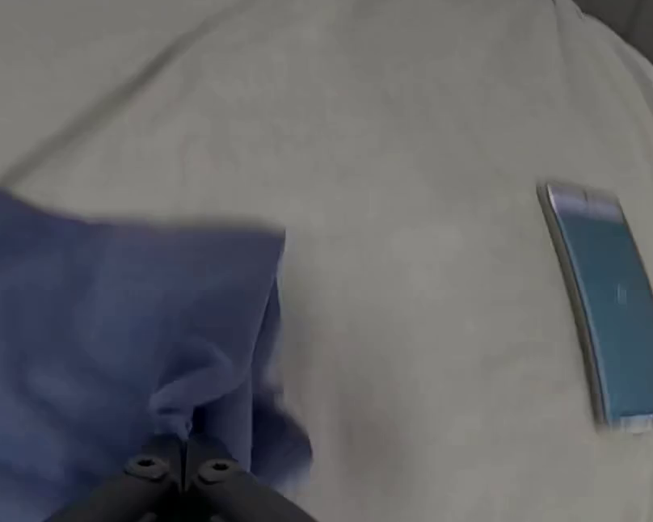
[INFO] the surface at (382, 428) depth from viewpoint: 7.4 inches
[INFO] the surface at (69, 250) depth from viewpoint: 7.0 inches
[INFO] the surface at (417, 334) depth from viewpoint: 8.6 inches
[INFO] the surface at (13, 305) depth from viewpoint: 6.2 inches
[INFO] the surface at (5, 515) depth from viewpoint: 4.6 inches
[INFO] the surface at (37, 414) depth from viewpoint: 5.6 inches
